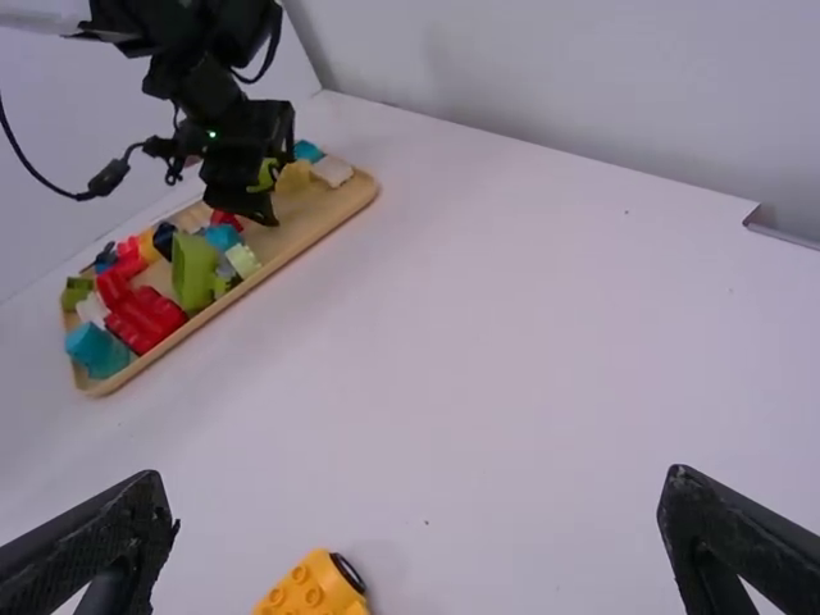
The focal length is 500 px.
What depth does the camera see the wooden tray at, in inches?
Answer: about 23.0 in
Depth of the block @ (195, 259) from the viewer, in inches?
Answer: about 19.2 in
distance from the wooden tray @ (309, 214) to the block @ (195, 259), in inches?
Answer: about 5.8 in
